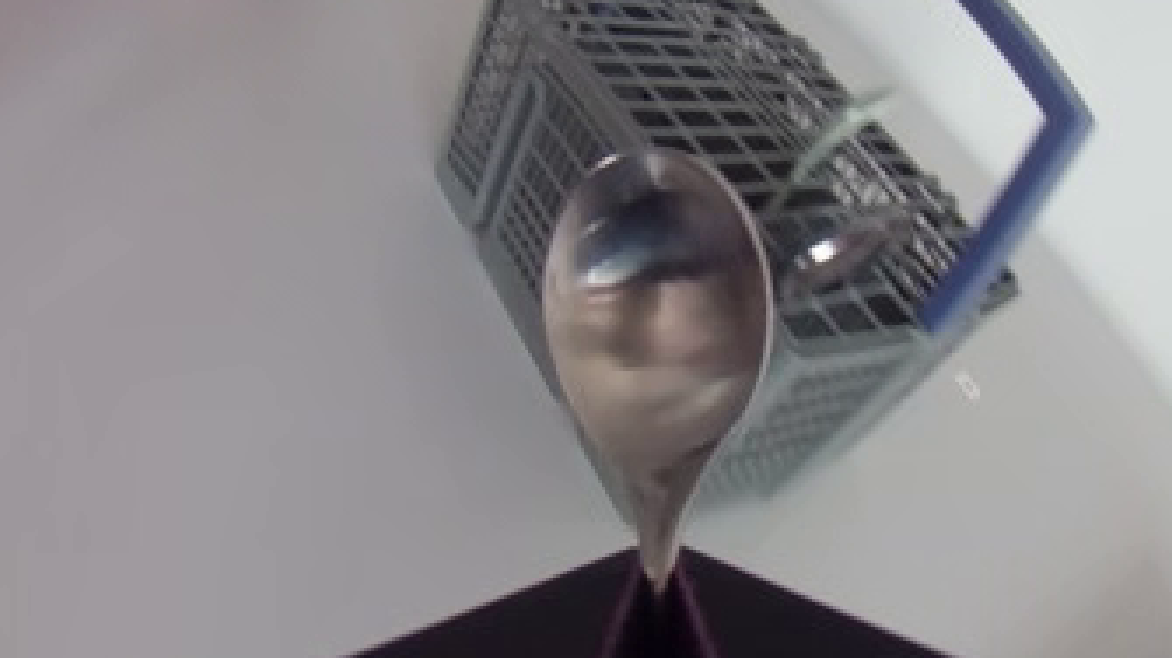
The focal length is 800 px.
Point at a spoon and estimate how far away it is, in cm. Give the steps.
Pixel: (655, 271)
Endpoints: (558, 371), (760, 371)
Apparent span = 760 - 558 = 202 px
True span: about 2.4 cm
Depth = focal length * true span / apparent span = 800 * 2.4 / 202 = 9.5 cm
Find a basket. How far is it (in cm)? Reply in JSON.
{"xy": [641, 64], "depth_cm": 28.9}
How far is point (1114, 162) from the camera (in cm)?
61.2
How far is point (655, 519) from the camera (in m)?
0.095
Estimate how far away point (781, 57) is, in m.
0.349
